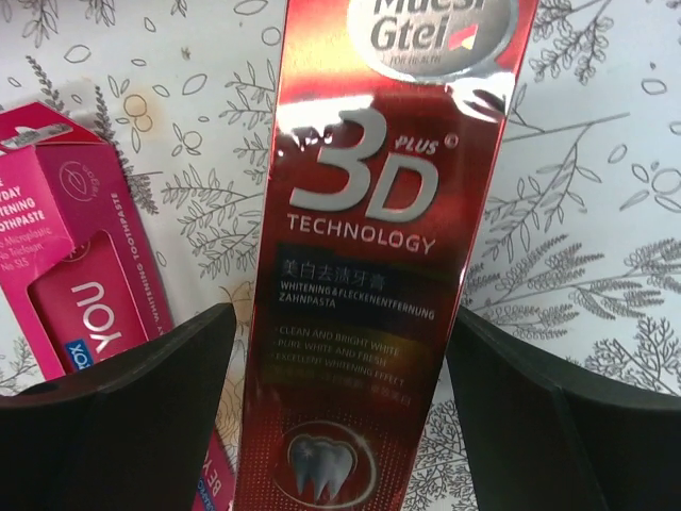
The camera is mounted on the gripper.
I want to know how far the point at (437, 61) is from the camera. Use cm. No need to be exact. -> 9 cm
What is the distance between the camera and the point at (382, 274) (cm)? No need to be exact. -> 11 cm
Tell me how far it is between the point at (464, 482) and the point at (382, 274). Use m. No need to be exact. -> 0.12 m
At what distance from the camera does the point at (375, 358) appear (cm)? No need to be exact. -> 12 cm
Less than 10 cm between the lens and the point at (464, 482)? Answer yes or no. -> no
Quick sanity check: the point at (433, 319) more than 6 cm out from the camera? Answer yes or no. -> yes
